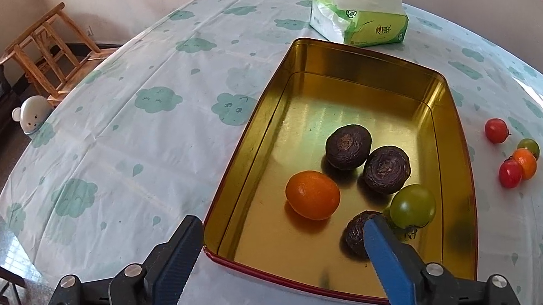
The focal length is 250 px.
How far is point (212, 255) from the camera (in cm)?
12.6
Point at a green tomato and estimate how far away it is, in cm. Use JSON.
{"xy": [412, 209], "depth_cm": 16.0}
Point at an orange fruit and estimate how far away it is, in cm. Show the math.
Location: (313, 194)
Endpoints: (289, 180), (335, 209)
Span in the image = √((335 - 289)² + (209 - 180)²) = 54 px
True span ≈ 3.9 cm
Depth = focal length · true span / span in the image = 250 · 3.9 / 54 = 18.1 cm
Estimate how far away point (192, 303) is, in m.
0.145
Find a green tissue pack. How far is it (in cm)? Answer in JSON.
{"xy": [358, 14], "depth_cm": 29.8}
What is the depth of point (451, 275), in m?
0.064
